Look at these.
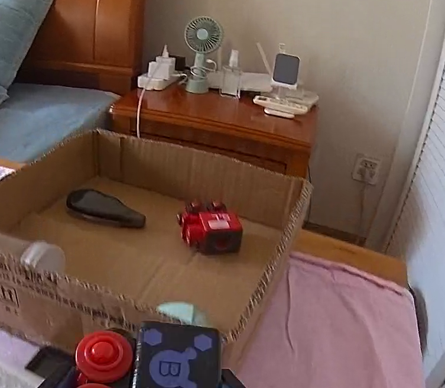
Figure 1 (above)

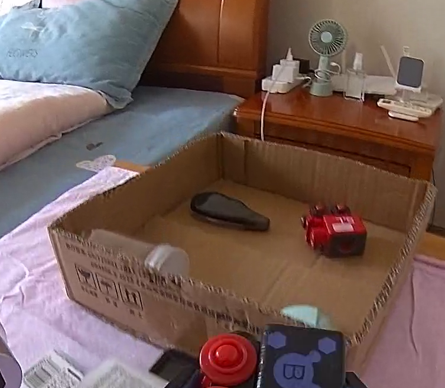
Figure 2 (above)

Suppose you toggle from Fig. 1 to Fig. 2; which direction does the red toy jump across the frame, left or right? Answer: Right
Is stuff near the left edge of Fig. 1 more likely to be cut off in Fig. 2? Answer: No
